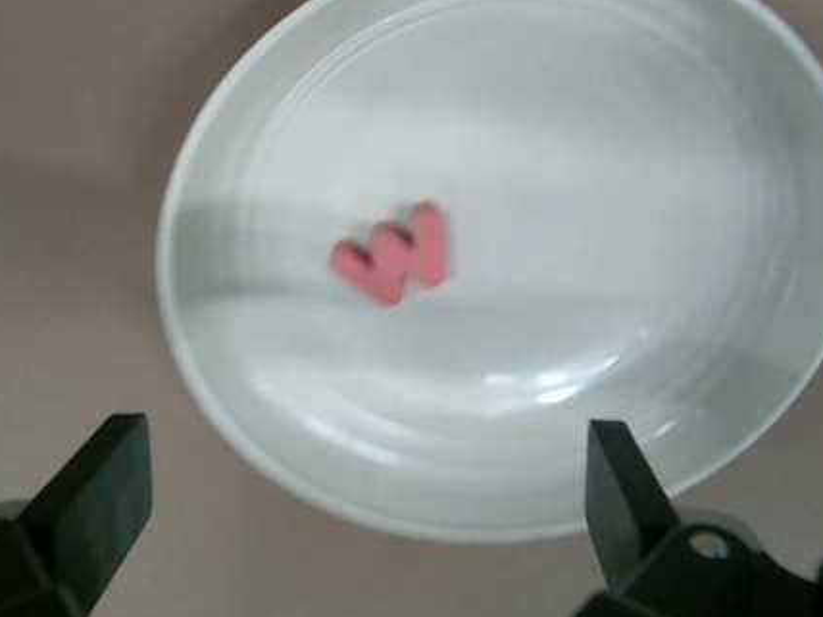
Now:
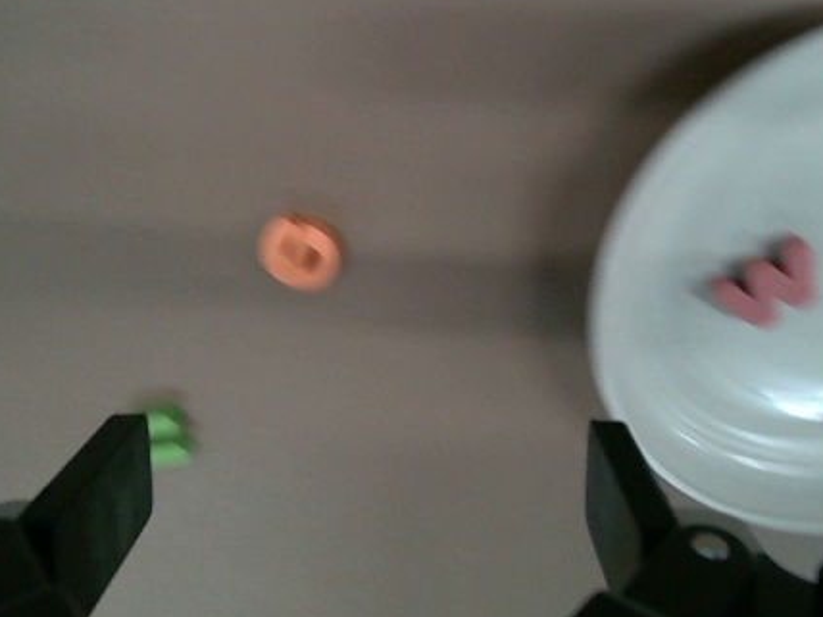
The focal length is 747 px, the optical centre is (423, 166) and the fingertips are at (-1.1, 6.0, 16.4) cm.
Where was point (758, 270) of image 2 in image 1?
[381, 235]
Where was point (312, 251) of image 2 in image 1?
out of view
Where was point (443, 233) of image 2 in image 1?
[15, 150]
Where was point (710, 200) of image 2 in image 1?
[324, 146]
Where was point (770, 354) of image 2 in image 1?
[401, 336]
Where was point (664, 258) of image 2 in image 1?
[270, 209]
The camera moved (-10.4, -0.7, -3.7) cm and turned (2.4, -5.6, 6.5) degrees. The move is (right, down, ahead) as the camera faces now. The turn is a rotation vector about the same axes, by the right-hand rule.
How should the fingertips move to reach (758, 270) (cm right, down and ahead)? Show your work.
In image 1: (381, 235)
Lens distortion: small
With the camera's turn undone = (381, 235) rotated by (-2.4, 5.6, -6.5) degrees = (464, 267)
Shift in x = 464 - 758 = -294 px
Pixels from centre = 464 - 423 = 41 px
Depth = (focal length · move right - pixels from centre · move ahead) / shift = (747 · (-10.4) - 41 · (-3.7)) / (-294) = (-7768.8 - (-151.7)) / (-294) = -7617.1 / (-294) = 25.9 cm
Right of the camera = (x - centre x) · depth / focal length = (758 - 423) · 25.9 / 747 = 11.6 cm
Down from the camera = (y - centre y) · depth / focal length = (270 - 166) · 25.9 / 747 = 3.6 cm
From the fingertips = (right, down, depth) - fingertips = (11.6, 3.6, 25.9) - (-1.1, 6.0, 16.4) = (12.7, -2.4, 9.5) cm
Would the fingertips close on that exact spot? no
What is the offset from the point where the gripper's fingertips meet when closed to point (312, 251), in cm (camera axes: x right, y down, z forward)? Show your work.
In image 1: out of view, so can't triangulate
Depth by eye ≈ 26.3 cm
Right of the camera = (x - centre x) · depth / focal length = (312 - 423) · 26.3 / 747 = -3.9 cm
Down from the camera = (y - centre y) · depth / focal length = (251 - 166) · 26.3 / 747 = 3.0 cm
From the fingertips = (right, down, depth) - fingertips = (-3.9, 3.0, 26.3) - (-1.1, 6.0, 16.4) = (-2.8, -3.0, 9.9) cm
Would the fingertips close on that exact spot? no
